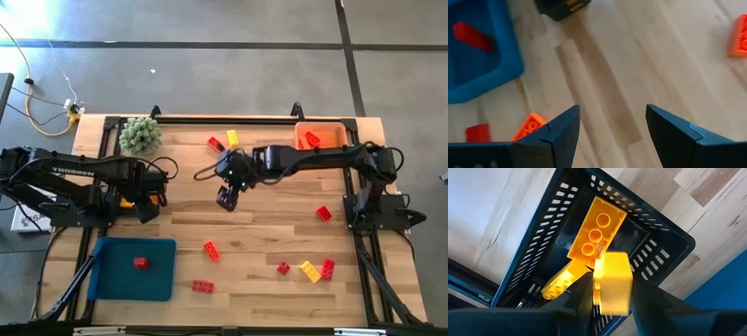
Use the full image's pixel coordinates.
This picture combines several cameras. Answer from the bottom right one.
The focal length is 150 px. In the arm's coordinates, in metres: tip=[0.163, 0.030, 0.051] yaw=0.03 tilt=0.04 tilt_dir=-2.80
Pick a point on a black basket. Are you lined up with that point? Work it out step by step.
Black basket: at (541, 238)
Going straight down, the gripper lands at: (612, 279)
Offset right in the image ≈ -0.062 m
Offset up in the image ≈ 0.022 m
Image right, in the arm's axes = (cos(yaw), sin(yaw)) = (cos(0.03), sin(0.03)) = (1.000, 0.030)
Image up, in the arm's axes = (-sin(yaw), cos(yaw)) = (-0.030, 1.000)
Move = offset right × image right + offset up × image up = -0.062 × (1.000, 0.030) + 0.022 × (-0.030, 1.000) = (-0.063, 0.020) m
Goal = tip + move = (0.163, 0.030) + (-0.063, 0.020) = (0.100, 0.050) m
Length of the move = √((-0.063)² + 0.020²) = 0.066 m
Lined up (within 0.02 m)? 0.066 ≥ 0.02, so no
